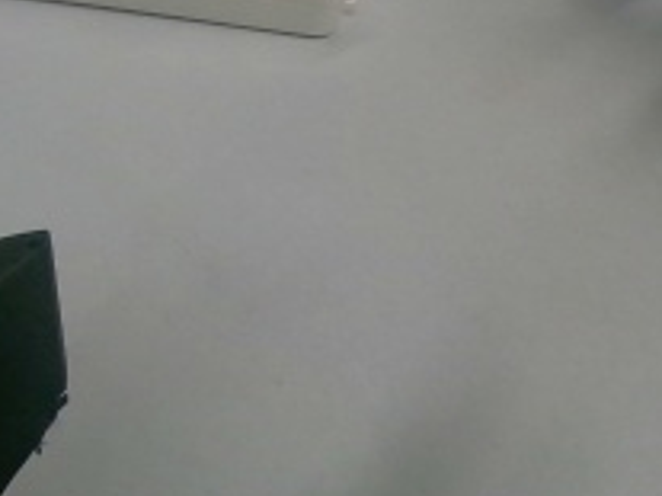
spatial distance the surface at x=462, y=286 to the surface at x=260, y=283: 61 millimeters
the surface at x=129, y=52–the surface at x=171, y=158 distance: 56 millimeters
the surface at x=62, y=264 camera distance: 186 millimeters
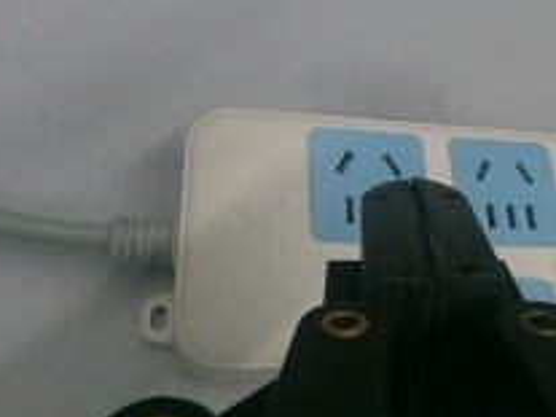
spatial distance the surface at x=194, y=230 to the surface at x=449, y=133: 80 millimeters
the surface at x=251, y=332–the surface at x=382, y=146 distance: 64 millimeters
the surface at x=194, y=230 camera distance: 152 millimeters
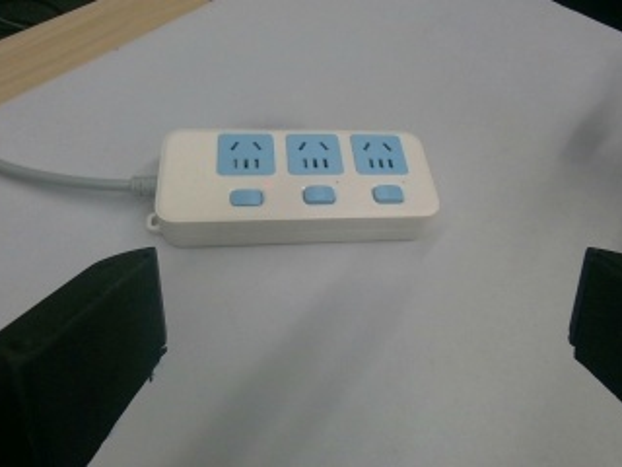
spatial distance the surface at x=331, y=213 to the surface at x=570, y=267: 169 millimeters
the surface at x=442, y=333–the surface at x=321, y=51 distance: 260 millimeters
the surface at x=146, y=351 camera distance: 81 millimeters
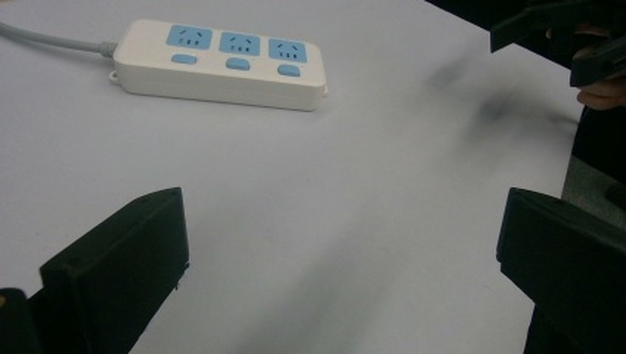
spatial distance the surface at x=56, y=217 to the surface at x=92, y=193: 22 millimeters
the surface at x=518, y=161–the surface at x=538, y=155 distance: 31 millimeters
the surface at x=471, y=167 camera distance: 289 millimeters
